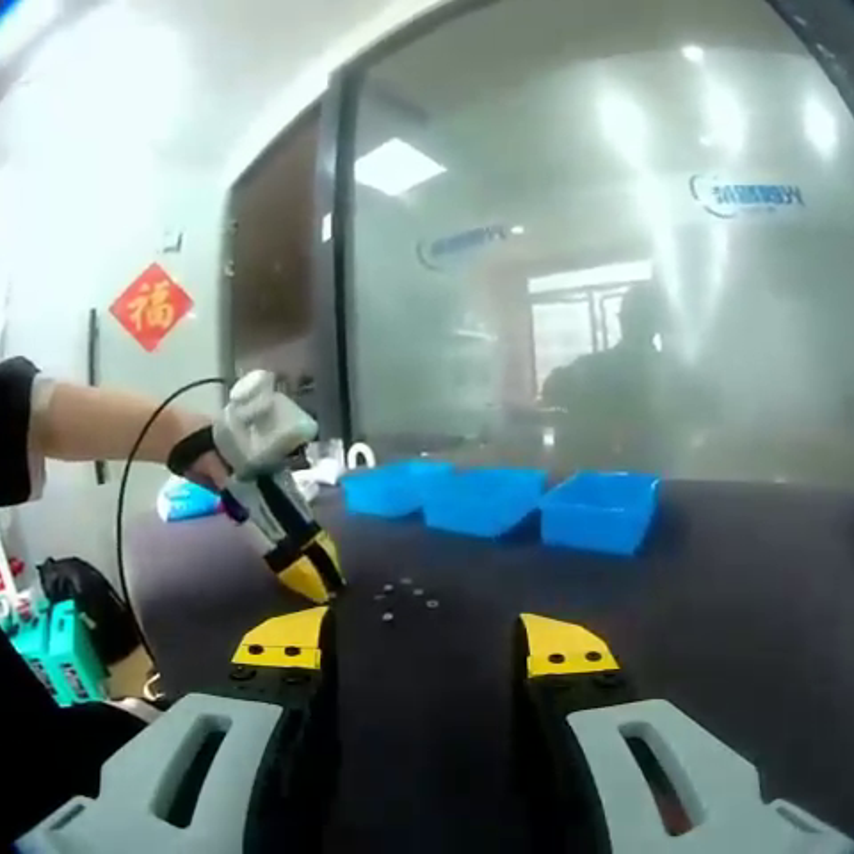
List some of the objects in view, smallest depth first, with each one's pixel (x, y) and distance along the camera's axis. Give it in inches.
blue plastic bin: [607, 513], 13.5 in
blue plastic bin: [479, 502], 17.0 in
blue plastic bin: [399, 490], 21.4 in
blue and white package: [180, 499], 21.5 in
red diamond paper decoration: [153, 303], 52.5 in

